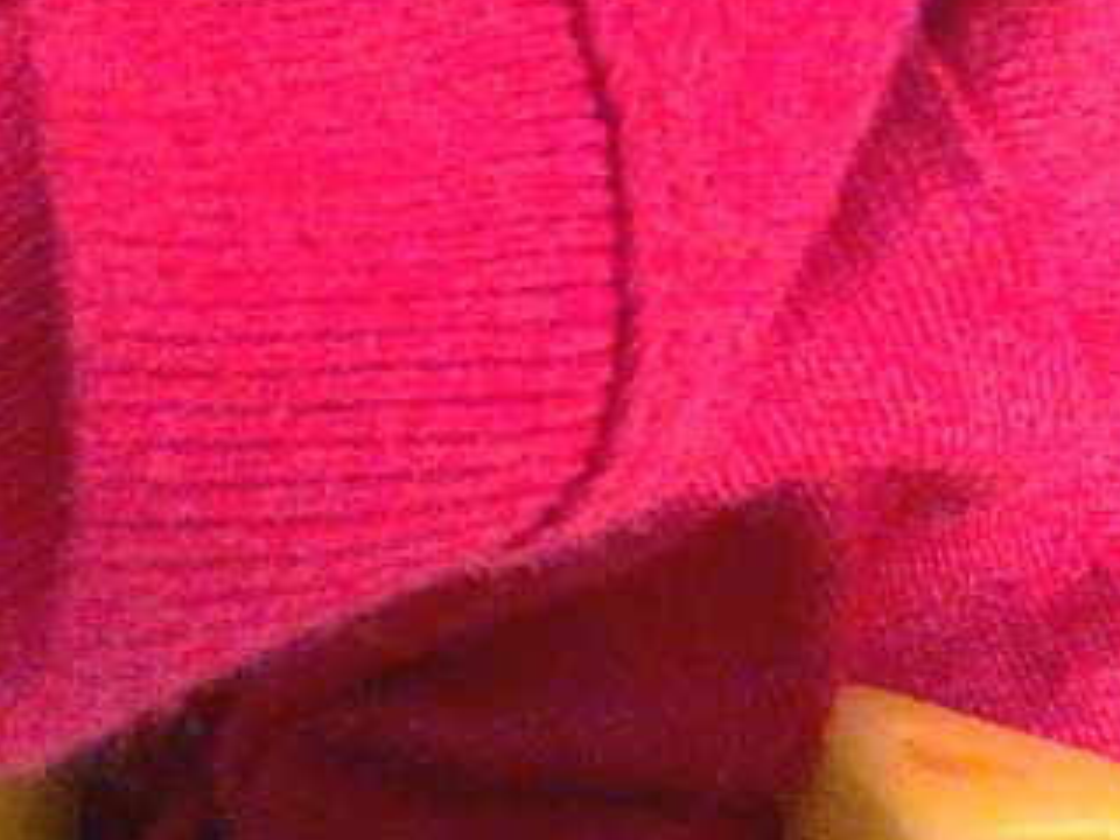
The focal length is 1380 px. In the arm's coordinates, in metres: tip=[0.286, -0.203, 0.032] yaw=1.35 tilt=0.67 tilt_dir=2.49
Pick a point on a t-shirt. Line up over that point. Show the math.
T-shirt: at (369, 162)
Going straight down, the gripper lands at: (426, 745)
Gap right in the image ~ -0.015 m
Gap up in the image ~ 0.032 m
Image right, in the arm's axes = (cos(yaw), sin(yaw)) = (cos(1.35), sin(1.35)) = (0.219, 0.976)
Image up, in the arm's axes = (-sin(yaw), cos(yaw)) = (-0.976, 0.219)
Move = gap right * image right + gap up * image up = -0.015 * (0.219, 0.976) + 0.032 * (-0.976, 0.219) = (-0.035, -0.008) m
Goal = tip + move = (0.286, -0.203) + (-0.035, -0.008) = (0.251, -0.211) m
Length of the move = sqrt((-0.035)**2 + (-0.008)**2) = 0.036 m
Lined up already (within 0.02 m)? 0.036 >= 0.02, so no
